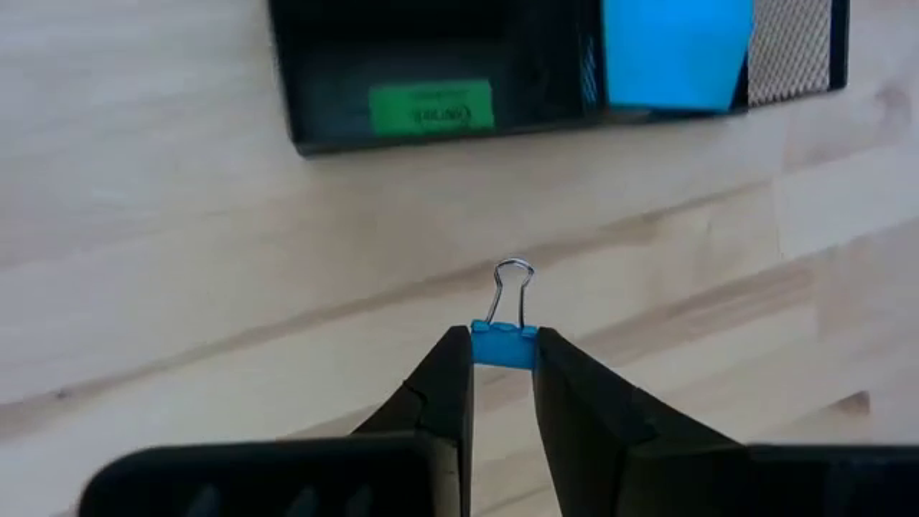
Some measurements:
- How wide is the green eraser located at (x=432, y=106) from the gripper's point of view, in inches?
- 0.8 inches
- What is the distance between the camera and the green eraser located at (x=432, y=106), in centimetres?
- 18.0 centimetres
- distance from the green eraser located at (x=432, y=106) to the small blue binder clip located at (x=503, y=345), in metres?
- 0.112 metres
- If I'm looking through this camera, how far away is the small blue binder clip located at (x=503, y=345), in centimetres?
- 10.2 centimetres
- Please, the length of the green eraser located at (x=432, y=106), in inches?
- 1.9 inches
